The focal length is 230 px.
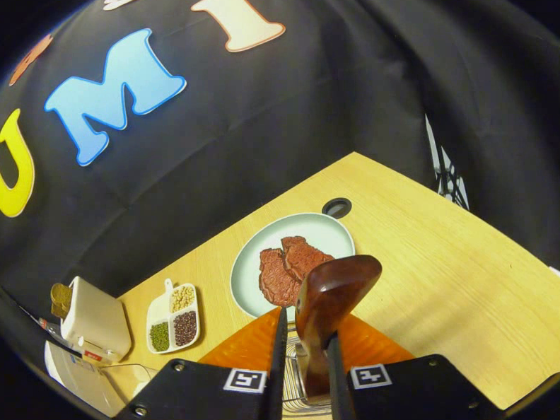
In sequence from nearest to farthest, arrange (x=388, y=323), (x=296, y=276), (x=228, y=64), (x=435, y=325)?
(x=435, y=325), (x=388, y=323), (x=296, y=276), (x=228, y=64)

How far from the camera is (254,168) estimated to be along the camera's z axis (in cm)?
57.9

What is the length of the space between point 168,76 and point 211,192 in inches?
14.70

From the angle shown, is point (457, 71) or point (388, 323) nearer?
point (388, 323)

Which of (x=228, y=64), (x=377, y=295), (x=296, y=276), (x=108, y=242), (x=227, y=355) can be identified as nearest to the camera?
(x=227, y=355)

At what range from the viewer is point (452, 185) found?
0.645m

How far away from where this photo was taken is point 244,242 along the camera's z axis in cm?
43.7

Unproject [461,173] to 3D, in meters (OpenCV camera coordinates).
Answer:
(0.556, -0.134, 0.528)

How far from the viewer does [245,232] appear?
46.1 centimetres

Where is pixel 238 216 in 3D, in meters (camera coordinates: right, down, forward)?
(-0.116, 0.021, 0.626)

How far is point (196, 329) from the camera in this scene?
301 mm

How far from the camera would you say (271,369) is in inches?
2.93

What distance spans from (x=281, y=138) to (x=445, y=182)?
59.5cm

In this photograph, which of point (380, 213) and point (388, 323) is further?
point (380, 213)

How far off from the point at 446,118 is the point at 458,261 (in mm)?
478

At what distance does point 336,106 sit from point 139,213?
2.061ft

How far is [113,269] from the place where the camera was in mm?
543

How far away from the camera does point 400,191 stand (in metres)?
0.340

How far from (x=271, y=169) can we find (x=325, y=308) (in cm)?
53.4

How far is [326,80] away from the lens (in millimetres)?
506

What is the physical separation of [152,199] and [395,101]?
2.375 ft

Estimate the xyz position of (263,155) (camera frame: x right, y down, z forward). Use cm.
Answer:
(-4.4, -15.8, 56.9)

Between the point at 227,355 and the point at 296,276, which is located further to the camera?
the point at 296,276
